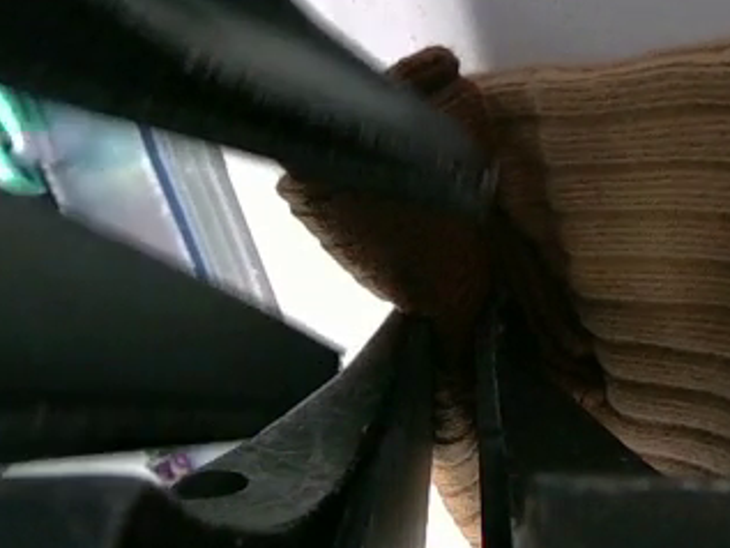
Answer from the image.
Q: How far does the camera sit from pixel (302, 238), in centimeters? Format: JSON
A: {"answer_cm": 26.1}
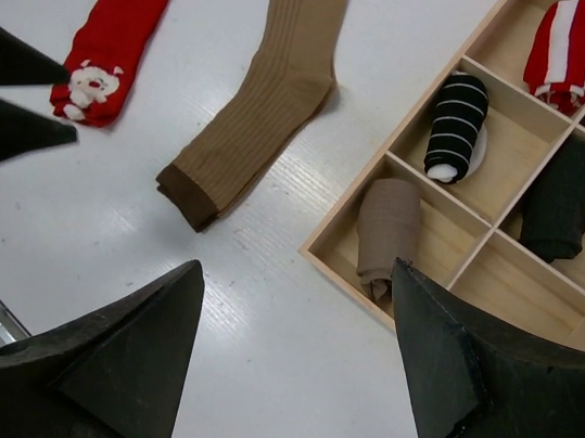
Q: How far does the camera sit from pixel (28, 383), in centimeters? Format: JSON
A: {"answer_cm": 6.2}
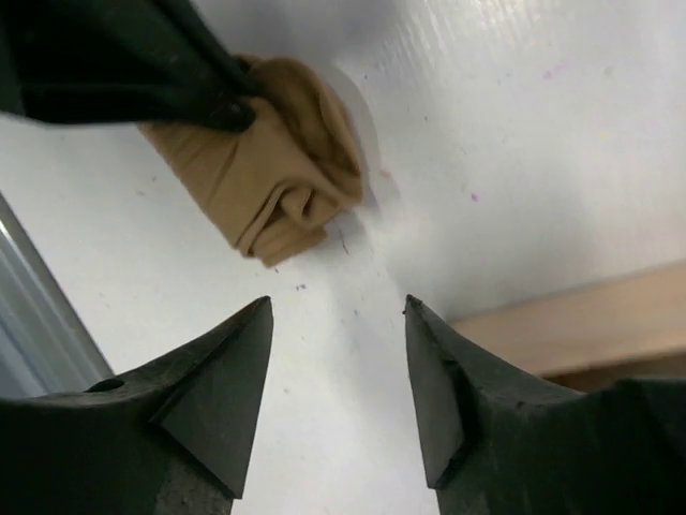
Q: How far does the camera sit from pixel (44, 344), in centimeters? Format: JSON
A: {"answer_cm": 32.0}
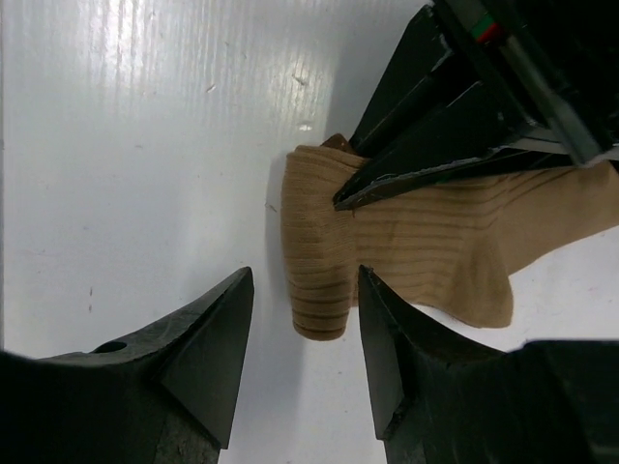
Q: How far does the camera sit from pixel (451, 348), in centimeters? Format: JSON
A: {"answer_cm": 7.5}
